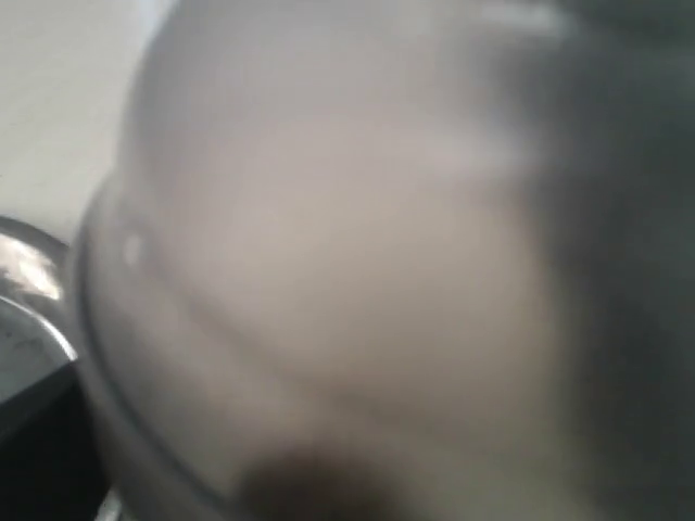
Could you estimate how far the surface at 91,123 is from the camera?
A. 21.6 centimeters B. 38.1 centimeters
B. 38.1 centimeters
The surface at 46,192 is how far from the surface at 91,123?
A. 8.9 centimeters B. 17.7 centimeters
A. 8.9 centimeters
please estimate depth for the surface at 46,192
A. 31.0 centimeters B. 14.1 centimeters C. 6.4 centimeters D. 68.2 centimeters
A. 31.0 centimeters
